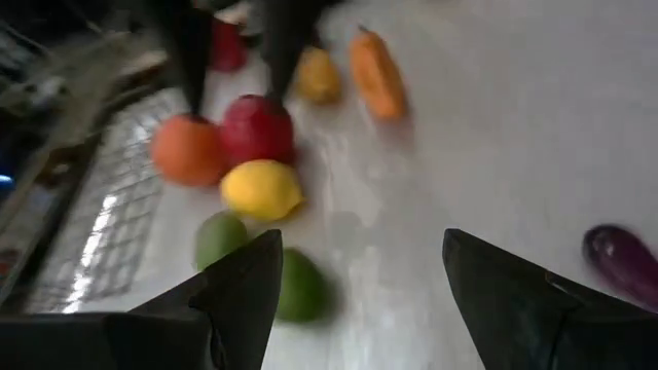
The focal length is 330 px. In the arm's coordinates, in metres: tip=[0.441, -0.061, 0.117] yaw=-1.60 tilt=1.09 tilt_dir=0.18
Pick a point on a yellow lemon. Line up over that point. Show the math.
Yellow lemon: at (261, 189)
Where the gripper would land: (426, 342)
Gap right in the picture ≈ -0.098 m
Gap up in the picture ≈ 0.109 m
Picture right, in the arm's axes = (cos(yaw), sin(yaw)) = (cos(-1.60), sin(-1.60)) = (-0.029, -1.000)
Picture up, in the arm's axes = (-sin(yaw), cos(yaw)) = (1.000, -0.029)
Move = gap right * picture right + gap up * picture up = -0.098 * (-0.029, -1.000) + 0.109 * (1.000, -0.029) = (0.112, 0.095) m
Target = tip + move = (0.441, -0.061) + (0.112, 0.095) = (0.553, 0.034) m
Distance to move = sqrt(0.112^2 + 0.095^2) = 0.147 m
Already lined up (within 0.02 m)? 0.147 >= 0.02, so no
